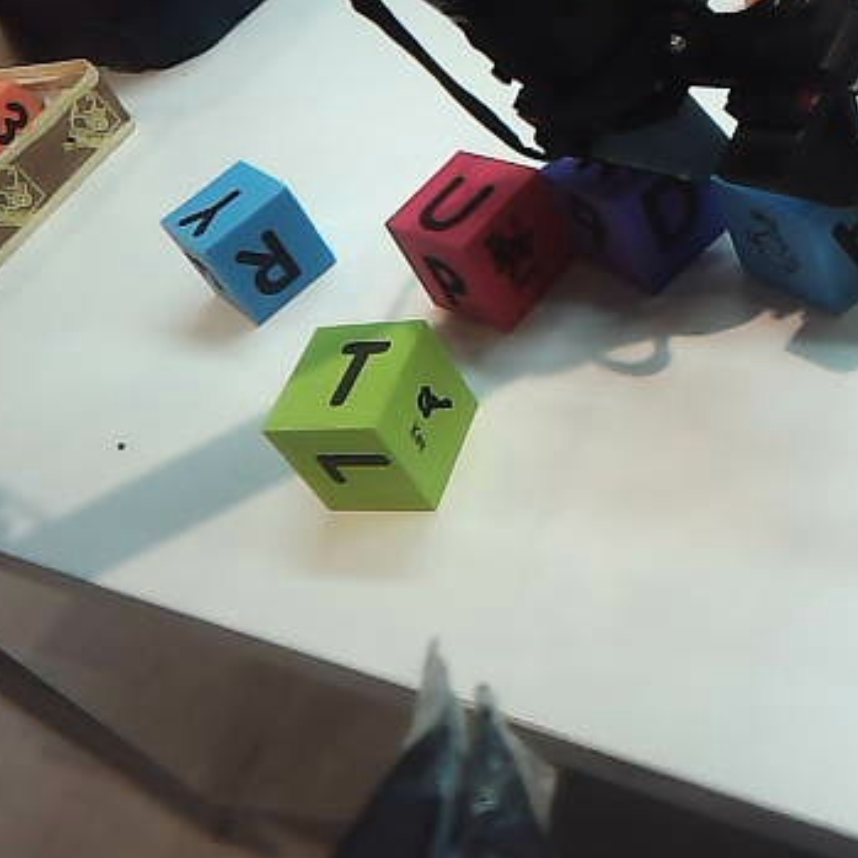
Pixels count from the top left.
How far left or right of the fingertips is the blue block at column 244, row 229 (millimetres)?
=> Lining my fingers up with the blue block at column 244, row 229 takes a sideways move of 148 millimetres left.
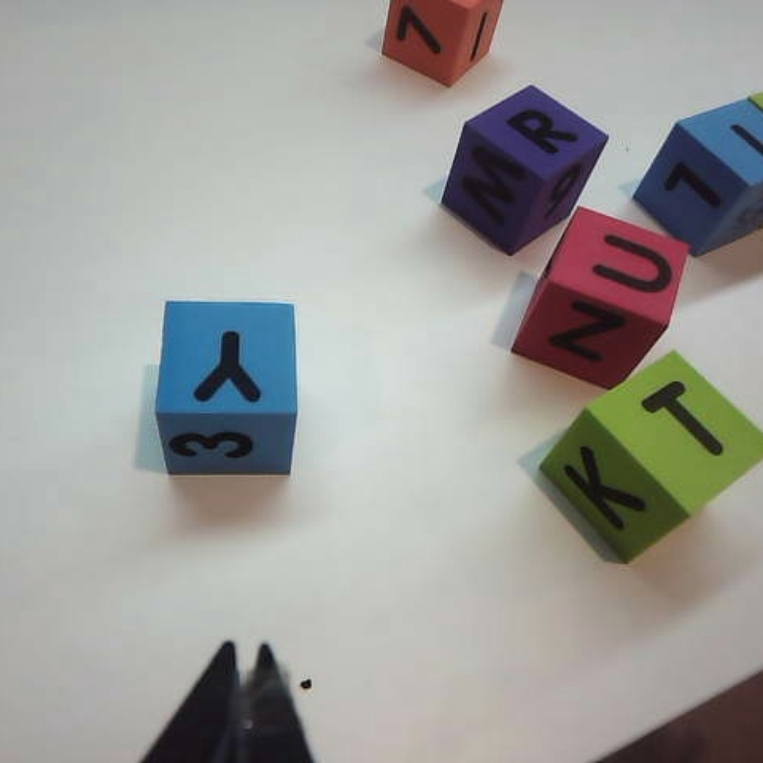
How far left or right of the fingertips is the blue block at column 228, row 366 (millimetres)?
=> Lining my fingers up with the blue block at column 228, row 366 takes a sideways move of 24 millimetres left.
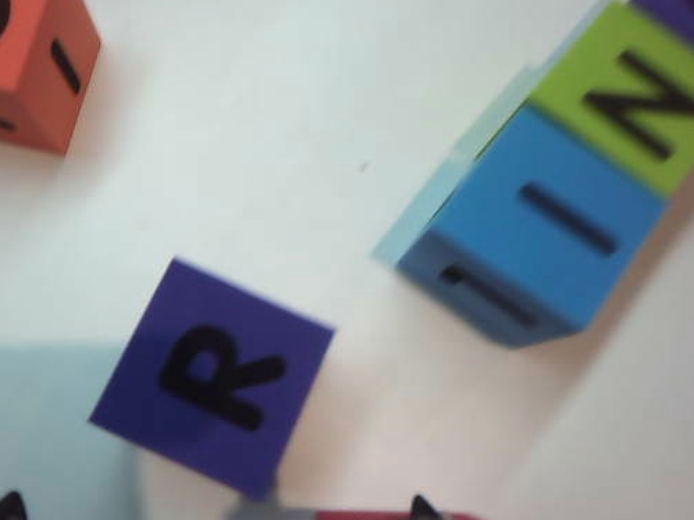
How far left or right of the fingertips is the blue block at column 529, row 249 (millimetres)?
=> Lining my fingers up with the blue block at column 529, row 249 takes a sideways move of 81 millimetres right.
